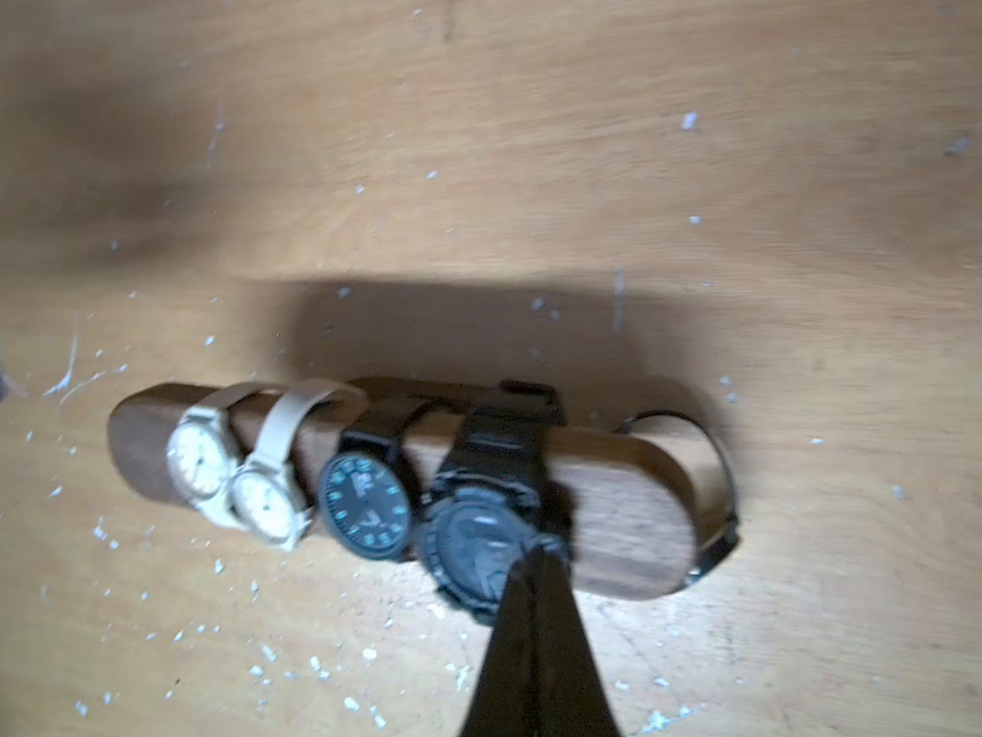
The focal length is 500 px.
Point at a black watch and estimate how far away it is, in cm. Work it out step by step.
Position in the image: (491, 513)
Opposite edges: (425, 504), (553, 502)
Span in pixels = √((553 − 425)² + (504 − 502)²) = 128 px
Physical span ≈ 4.1 cm
Depth = focal length × physical span / span in pixels = 500 × 4.1 / 128 = 16.0 cm
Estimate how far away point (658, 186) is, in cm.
24.2
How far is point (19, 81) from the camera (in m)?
0.38
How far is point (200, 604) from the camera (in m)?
0.31
